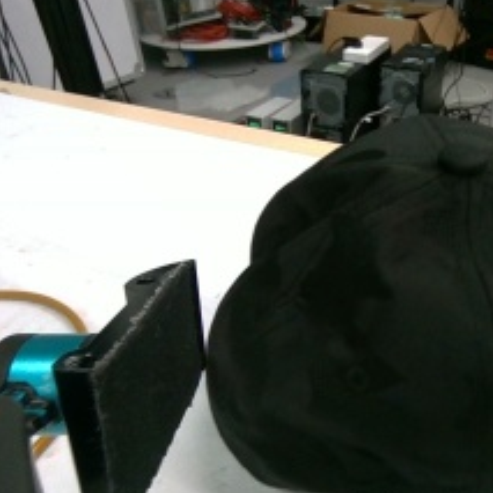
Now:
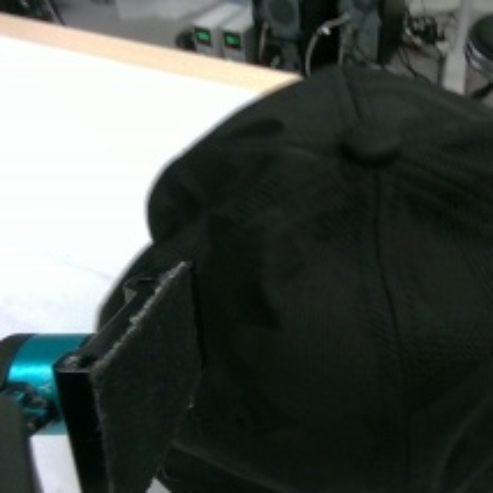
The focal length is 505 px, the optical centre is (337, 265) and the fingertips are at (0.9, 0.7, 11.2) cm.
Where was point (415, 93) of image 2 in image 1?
[489, 133]
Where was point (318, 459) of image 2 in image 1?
[419, 420]
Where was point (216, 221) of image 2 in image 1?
[338, 218]
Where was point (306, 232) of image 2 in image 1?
[413, 225]
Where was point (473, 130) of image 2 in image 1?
out of view
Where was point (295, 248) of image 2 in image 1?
[403, 238]
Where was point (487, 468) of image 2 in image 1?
out of view
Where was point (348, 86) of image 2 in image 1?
[433, 127]
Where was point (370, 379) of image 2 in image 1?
[469, 342]
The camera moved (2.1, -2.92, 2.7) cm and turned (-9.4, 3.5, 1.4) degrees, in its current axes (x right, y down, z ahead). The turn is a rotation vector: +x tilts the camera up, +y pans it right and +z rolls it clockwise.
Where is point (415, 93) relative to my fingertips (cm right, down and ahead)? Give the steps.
In image 1: (489, 133)
Lens distortion: small
With the camera's turn undone = (489, 133) rotated by (9.4, -3.5, -1.4) degrees = (459, 39)
Disparity in y = 39 - 93 = -54 px
Pixels from centre = 39 - 265 = -226 px
Depth = (focal length * move down - pixels from centre * move ahead) / disparity = (505 * (-2.92) - (-226) * 2.7) / (-54) = (-1474.6 - (-610.2)) / (-54) = -864.4 / (-54) = 16.0 cm
Right of the camera = (x - centre x) * depth / focal length = (415 - 337) * 16.0 / 505 = 2.5 cm
Down from the camera = (y - centre y) * depth / focal length = (93 - 265) * 16.0 / 505 = -5.4 cm
From the fingertips = (right, down, depth) - fingertips = (2.5, -5.4, 16.0) - (0.9, 0.7, 11.2) = (1.6, -6.1, 4.8) cm
Between the fingers? no
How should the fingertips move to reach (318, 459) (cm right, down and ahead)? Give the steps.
In image 1: (419, 420)
Lens distortion: small
With the camera's turn undone = (419, 420) rotated by (9.4, -3.5, -1.4) degrees = (388, 331)
Disparity in y = 331 - 459 = -128 px
Pixels from centre = 331 - 265 = 66 px
Depth = (focal length * move down - pixels from centre * move ahead) / disparity = (505 * (-2.92) - 66 * 2.7) / (-128) = (-1474.6 - 178.2) / (-128) = -1652.8 / (-128) = 12.9 cm
Right of the camera = (x - centre x) * depth / focal length = (318 - 337) * 12.9 / 505 = -0.5 cm
Down from the camera = (y - centre y) * depth / focal length = (459 - 265) * 12.9 / 505 = 5.0 cm
From the fingertips = (right, down, depth) - fingertips = (-0.5, 5.0, 12.9) - (0.9, 0.7, 11.2) = (-1.4, 4.3, 1.7) cm
Between the fingers? no
